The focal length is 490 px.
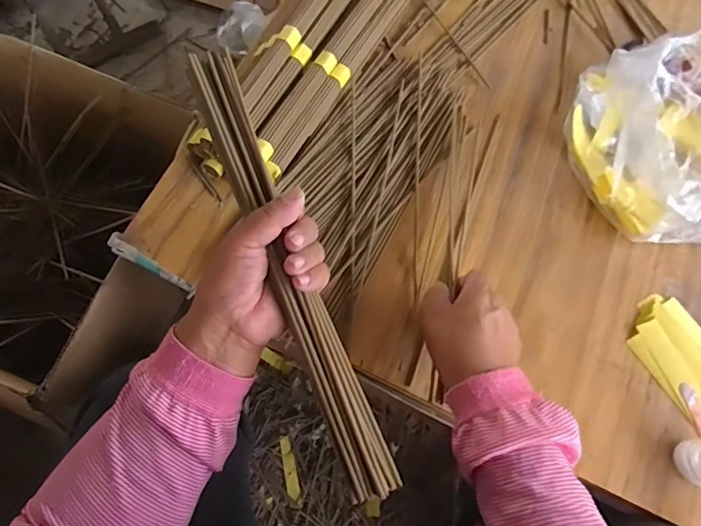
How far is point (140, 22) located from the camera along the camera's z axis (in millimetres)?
1084

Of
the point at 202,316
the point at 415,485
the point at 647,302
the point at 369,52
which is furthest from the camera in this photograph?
the point at 415,485

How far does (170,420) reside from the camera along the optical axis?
301 millimetres

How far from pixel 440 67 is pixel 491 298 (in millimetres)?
302

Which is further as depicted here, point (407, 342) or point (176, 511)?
point (407, 342)

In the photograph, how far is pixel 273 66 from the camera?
48.8cm

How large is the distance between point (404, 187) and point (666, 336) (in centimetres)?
27.2

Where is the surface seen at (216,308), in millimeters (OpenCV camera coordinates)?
(-87, 29, 308)

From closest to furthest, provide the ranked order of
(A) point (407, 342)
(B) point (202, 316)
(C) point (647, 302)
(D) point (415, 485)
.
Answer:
1. (B) point (202, 316)
2. (A) point (407, 342)
3. (C) point (647, 302)
4. (D) point (415, 485)

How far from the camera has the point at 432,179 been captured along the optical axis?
518mm

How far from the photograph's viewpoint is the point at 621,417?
46.8cm

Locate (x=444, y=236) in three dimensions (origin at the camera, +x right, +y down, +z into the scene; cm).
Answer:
(9.0, -2.6, 50.2)

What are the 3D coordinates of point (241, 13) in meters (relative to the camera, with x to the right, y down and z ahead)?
(-0.243, -0.553, 1.071)

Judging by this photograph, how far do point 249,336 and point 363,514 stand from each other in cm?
58.8

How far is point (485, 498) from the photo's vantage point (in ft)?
1.10

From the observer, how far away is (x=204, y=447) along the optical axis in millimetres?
316

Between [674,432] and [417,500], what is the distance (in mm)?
442

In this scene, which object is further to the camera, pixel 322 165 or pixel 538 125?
pixel 538 125

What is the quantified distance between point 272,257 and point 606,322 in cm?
33.7

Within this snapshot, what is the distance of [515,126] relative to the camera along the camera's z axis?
0.56 meters

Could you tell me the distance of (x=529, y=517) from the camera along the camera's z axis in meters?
0.31

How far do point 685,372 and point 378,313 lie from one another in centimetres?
27.3

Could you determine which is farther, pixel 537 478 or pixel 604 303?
pixel 604 303
